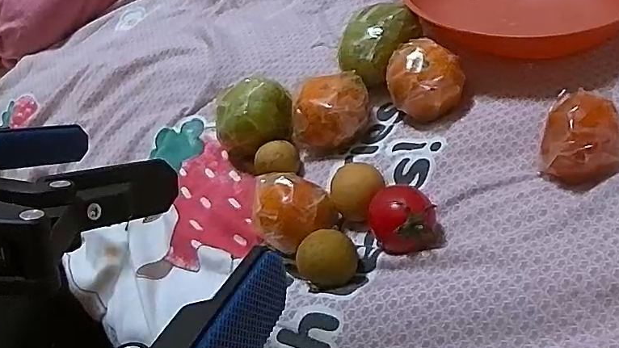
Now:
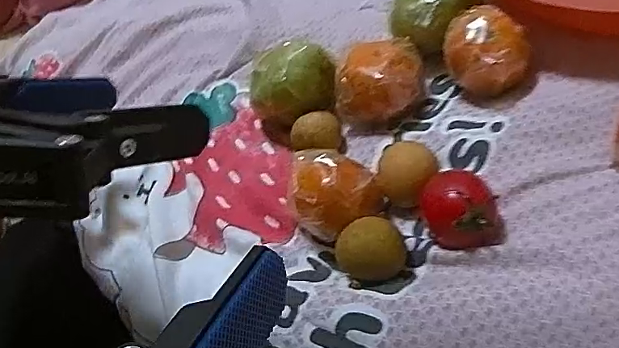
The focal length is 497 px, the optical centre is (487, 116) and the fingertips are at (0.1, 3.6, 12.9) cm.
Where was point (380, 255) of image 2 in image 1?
[334, 262]
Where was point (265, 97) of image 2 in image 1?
[229, 130]
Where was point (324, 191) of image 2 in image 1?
[283, 209]
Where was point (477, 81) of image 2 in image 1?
[416, 107]
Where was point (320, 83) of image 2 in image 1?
[277, 115]
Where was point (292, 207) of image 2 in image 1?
[256, 225]
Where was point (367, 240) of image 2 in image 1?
[322, 249]
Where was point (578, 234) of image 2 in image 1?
[507, 235]
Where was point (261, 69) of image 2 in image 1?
[225, 105]
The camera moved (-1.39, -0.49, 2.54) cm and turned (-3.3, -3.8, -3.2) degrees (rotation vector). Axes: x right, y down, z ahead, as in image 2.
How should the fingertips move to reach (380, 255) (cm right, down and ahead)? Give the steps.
Same point in image 1: (334, 262)
Lens distortion: too large to triangulate
Estimated depth ≈ 16.9 cm
Right of the camera ≈ -3.8 cm
Down from the camera ≈ 5.0 cm
Offset = (right, down, depth) - fingertips = (-3.8, 5.0, 16.9) - (0.1, 3.6, 12.9) = (-3.9, 1.4, 4.0) cm
Would the fingertips close on that exact spot? no
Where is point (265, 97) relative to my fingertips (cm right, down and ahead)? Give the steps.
Same point in image 1: (229, 130)
Lens distortion: too large to triangulate
Estimated depth ≈ 22.1 cm
Right of the camera ≈ -10.6 cm
Down from the camera ≈ -0.9 cm
Offset = (right, down, depth) - fingertips = (-10.6, -0.9, 22.1) - (0.1, 3.6, 12.9) = (-10.7, -4.5, 9.2) cm
Would the fingertips close on that exact spot? no
